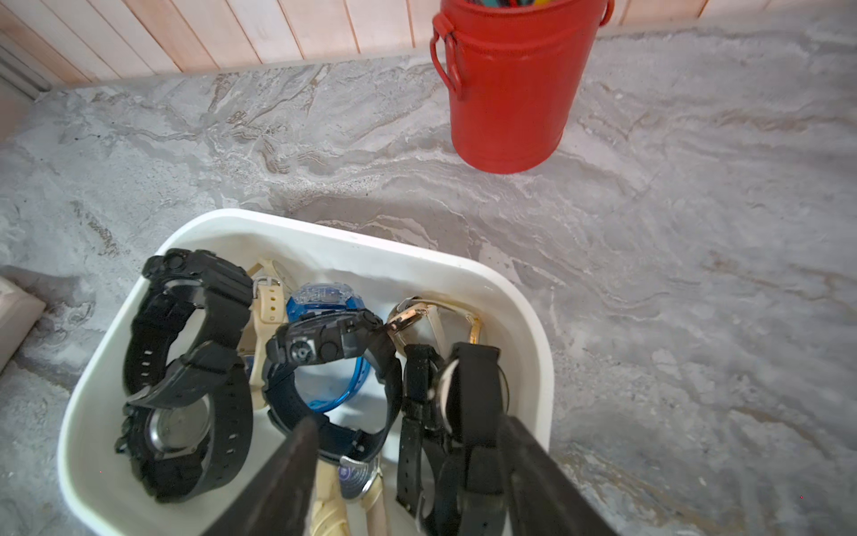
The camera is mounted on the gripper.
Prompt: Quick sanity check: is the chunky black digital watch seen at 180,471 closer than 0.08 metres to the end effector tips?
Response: no

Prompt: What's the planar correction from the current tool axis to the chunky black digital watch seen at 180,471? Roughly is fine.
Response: 0.13 metres left; 0.08 metres down

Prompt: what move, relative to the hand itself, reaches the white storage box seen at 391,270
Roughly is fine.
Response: 0.01 metres left; 0.00 metres up; 0.10 metres forward

